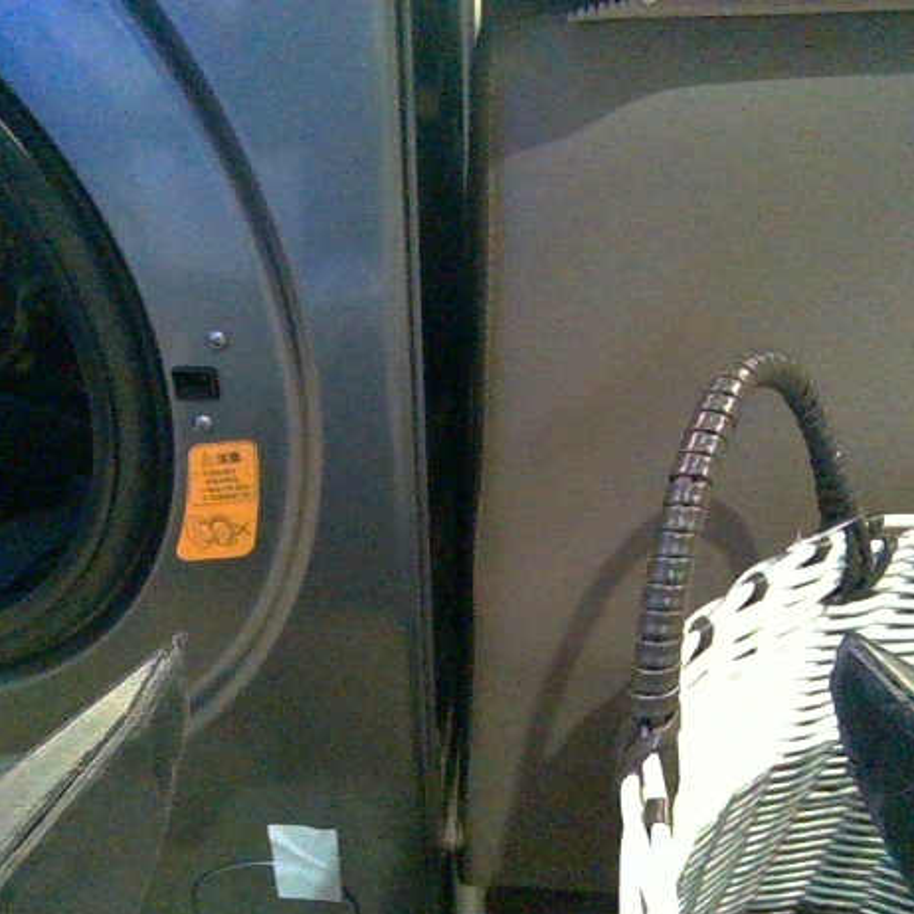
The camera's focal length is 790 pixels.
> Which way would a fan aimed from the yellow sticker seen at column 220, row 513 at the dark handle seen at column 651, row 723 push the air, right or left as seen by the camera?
Right.
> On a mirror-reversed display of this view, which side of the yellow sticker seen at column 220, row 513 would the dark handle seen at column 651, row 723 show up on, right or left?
Left.
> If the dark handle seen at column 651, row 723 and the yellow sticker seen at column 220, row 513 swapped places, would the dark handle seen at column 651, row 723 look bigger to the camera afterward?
No.
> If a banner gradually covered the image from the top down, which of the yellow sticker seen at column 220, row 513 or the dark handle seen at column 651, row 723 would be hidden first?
The yellow sticker.
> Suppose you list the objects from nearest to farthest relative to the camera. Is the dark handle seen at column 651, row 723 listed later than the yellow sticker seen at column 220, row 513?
No.
